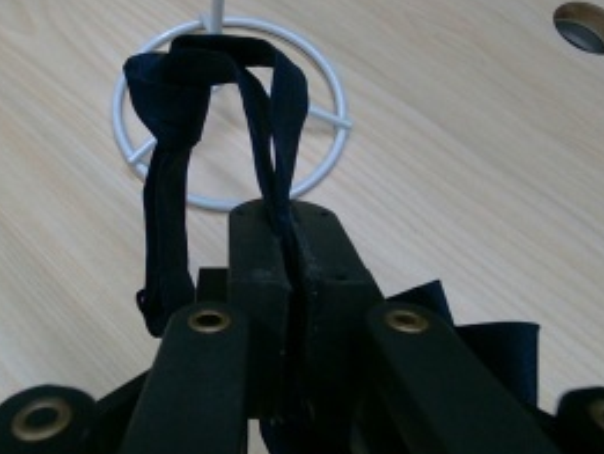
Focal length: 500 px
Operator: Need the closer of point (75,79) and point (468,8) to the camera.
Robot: point (75,79)
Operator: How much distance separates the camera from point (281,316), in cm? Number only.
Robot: 8.0
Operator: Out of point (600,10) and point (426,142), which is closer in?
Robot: point (426,142)
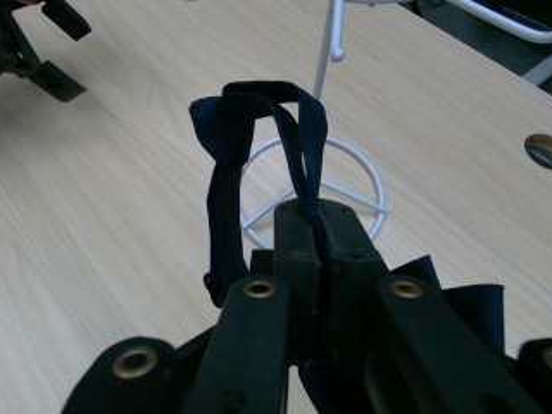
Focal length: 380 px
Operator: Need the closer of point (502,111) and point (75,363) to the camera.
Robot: point (75,363)
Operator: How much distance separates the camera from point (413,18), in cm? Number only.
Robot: 49.4
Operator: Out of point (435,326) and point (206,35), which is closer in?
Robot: point (435,326)
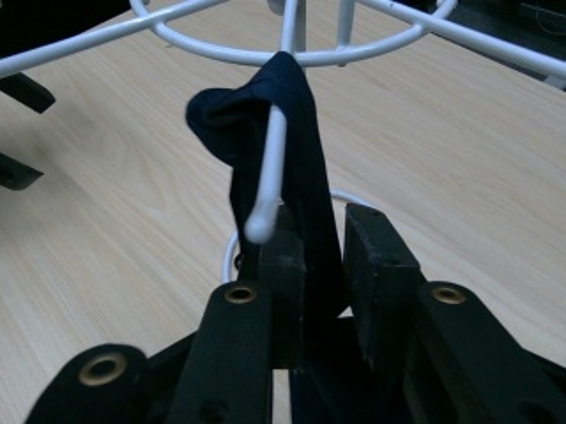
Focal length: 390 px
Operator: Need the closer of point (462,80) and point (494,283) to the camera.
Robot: point (494,283)
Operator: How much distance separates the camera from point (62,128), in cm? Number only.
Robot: 38.4
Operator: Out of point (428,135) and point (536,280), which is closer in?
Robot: point (536,280)
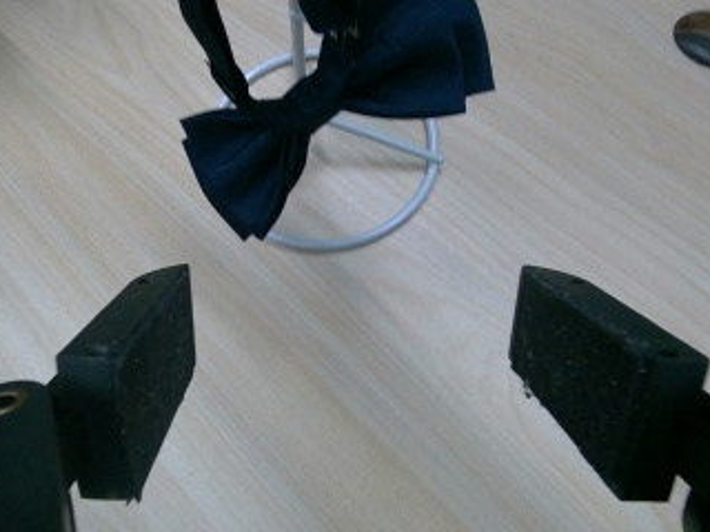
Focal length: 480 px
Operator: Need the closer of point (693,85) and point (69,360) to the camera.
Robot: point (69,360)
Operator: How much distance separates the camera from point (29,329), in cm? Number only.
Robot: 23.5
